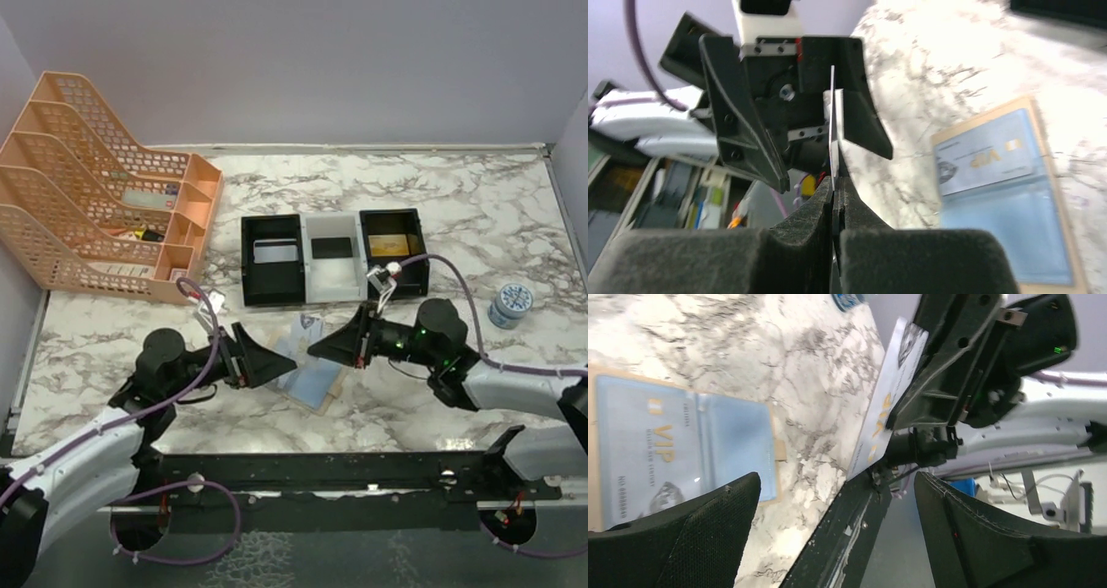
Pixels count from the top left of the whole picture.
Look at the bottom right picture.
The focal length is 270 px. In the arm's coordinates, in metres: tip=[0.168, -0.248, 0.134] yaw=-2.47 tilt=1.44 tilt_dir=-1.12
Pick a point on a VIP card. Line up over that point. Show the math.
VIP card: at (643, 447)
Spot straight below the gripper: (703, 503)
Offset right in the picture ≈ -0.052 m
Offset up in the picture ≈ 0.026 m
Picture right, in the arm's axes = (cos(yaw), sin(yaw)) = (cos(-2.47), sin(-2.47)) = (-0.783, -0.622)
Picture up, in the arm's axes = (-sin(yaw), cos(yaw)) = (0.622, -0.783)
Move = offset right × picture right + offset up × picture up = -0.052 × (-0.783, -0.622) + 0.026 × (0.622, -0.783) = (0.057, 0.012) m
Target = tip + move = (0.168, -0.248) + (0.057, 0.012) = (0.225, -0.236) m
Distance to move = √(0.057² + 0.012²) = 0.058 m
Lined up before the move (within 0.02 m)? 0.058 ≥ 0.02, so no
